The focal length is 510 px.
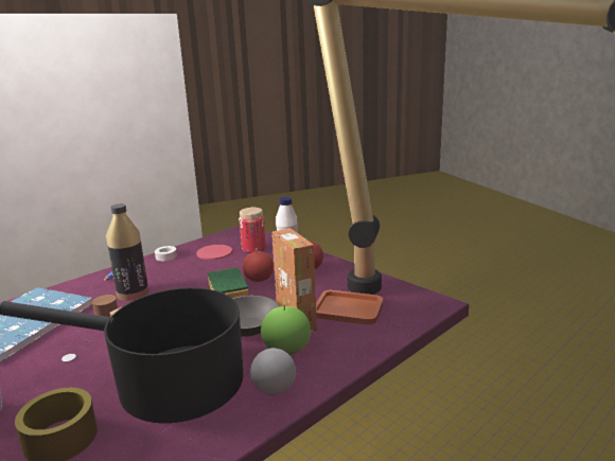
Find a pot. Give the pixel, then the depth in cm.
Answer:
(161,331), 87.8 cm

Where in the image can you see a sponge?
[228,282]

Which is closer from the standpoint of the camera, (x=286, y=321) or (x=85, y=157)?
(x=286, y=321)

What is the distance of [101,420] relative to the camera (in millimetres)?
736

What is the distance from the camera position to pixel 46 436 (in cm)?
64.5

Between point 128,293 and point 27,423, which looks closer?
point 27,423

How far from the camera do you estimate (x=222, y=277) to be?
1.104 meters

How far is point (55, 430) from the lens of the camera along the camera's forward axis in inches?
25.56

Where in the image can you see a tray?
[349,307]

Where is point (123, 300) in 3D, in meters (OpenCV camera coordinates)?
(-0.390, 0.149, 1.084)

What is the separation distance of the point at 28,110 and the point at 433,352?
1.708m

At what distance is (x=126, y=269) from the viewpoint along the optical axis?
1058 millimetres

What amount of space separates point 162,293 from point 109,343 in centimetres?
15.9

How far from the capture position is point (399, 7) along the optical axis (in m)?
0.887

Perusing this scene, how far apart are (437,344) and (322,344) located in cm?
143.2

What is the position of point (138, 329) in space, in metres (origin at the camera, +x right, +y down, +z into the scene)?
(-0.280, 0.163, 0.846)

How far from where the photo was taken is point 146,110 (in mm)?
1506

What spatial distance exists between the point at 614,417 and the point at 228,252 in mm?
1438

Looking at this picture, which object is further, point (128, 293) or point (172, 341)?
point (128, 293)

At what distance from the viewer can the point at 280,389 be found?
2.458ft
